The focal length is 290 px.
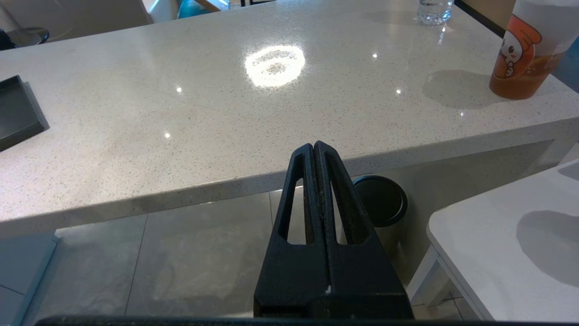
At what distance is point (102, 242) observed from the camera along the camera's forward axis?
4.308 ft

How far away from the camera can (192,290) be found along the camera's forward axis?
1.130 meters

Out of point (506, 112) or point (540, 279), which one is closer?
point (540, 279)

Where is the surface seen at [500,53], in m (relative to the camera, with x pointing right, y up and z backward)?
(0.297, 0.160, -0.406)

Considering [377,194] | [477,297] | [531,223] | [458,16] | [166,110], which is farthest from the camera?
[377,194]

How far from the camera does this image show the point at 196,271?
1.178m

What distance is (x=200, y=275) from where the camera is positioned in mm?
1168

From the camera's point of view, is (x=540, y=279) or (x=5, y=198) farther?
(x=5, y=198)

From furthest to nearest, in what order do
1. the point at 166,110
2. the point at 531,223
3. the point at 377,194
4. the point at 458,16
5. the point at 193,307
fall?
the point at 193,307, the point at 377,194, the point at 458,16, the point at 166,110, the point at 531,223

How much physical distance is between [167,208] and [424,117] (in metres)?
0.387

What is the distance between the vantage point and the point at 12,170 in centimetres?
44.8

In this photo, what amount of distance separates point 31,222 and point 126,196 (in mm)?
138

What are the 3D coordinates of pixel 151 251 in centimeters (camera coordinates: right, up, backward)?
(-61.5, -37.5, -125.8)

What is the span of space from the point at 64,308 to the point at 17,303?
0.148 metres

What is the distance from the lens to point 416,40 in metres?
0.562

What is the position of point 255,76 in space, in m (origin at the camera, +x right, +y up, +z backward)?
(-0.068, 0.169, -0.545)

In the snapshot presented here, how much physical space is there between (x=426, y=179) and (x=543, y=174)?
0.383m

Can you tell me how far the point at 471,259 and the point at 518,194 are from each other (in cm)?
14.0

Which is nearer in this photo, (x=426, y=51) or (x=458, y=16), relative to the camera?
(x=426, y=51)

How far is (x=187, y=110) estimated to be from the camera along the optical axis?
49.8 cm

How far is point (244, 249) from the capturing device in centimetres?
121.9

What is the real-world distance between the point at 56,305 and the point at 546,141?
5.300 feet

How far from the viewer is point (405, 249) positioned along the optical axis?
1082 mm
